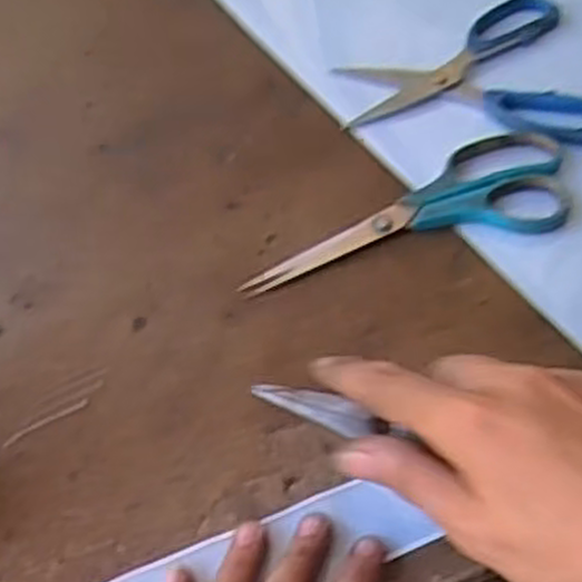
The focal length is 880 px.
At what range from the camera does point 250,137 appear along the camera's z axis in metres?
0.57

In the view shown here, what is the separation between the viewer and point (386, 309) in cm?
47.4

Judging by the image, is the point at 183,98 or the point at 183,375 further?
the point at 183,98

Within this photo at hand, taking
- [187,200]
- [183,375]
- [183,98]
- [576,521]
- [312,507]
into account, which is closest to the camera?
[576,521]

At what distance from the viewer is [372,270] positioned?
492mm

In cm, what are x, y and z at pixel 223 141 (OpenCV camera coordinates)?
(-4.0, -9.2, 57.0)

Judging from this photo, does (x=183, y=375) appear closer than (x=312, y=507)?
No

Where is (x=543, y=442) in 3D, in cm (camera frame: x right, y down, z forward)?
(8.5, 5.1, 28.5)

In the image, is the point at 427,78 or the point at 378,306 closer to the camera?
the point at 378,306

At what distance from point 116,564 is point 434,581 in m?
0.14

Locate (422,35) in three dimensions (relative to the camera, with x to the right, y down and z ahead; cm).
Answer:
(9.1, -17.5, 61.5)

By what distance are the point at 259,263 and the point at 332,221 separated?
0.172ft

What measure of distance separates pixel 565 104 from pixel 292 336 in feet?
0.78

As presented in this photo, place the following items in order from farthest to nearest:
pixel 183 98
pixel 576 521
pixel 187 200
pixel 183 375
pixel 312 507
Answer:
1. pixel 183 98
2. pixel 187 200
3. pixel 183 375
4. pixel 312 507
5. pixel 576 521

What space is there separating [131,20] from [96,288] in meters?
0.24

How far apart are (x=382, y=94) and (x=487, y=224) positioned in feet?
0.43

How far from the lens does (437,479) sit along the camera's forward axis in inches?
12.41

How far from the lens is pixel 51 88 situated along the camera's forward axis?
0.61m

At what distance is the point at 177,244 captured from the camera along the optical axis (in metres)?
0.52

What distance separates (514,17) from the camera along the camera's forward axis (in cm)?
61.0

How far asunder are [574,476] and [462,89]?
1.184 feet

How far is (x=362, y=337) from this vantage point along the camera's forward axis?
0.46 meters

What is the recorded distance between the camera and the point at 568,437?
284 mm
